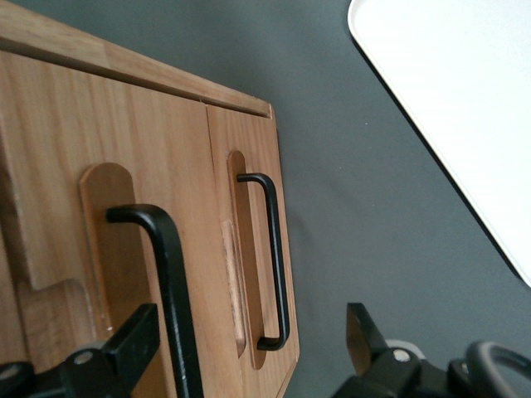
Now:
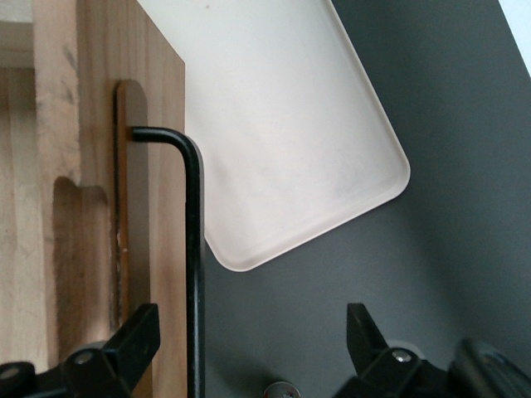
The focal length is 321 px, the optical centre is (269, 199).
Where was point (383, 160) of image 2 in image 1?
out of view
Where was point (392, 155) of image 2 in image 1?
out of view
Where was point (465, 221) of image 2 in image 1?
out of view
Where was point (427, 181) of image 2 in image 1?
out of view
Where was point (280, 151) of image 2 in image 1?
out of view
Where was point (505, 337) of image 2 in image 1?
out of view
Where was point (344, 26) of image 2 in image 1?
out of view
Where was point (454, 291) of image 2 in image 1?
out of view
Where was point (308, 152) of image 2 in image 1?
out of view
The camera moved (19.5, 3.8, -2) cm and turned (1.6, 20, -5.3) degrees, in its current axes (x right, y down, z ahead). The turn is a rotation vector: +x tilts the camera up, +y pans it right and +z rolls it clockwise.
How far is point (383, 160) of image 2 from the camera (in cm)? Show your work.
Match in image 1: out of view, so can't triangulate
Depth ≈ 40.0 cm
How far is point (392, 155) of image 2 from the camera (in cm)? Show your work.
Match in image 1: out of view, so can't triangulate
Depth ≈ 39.9 cm
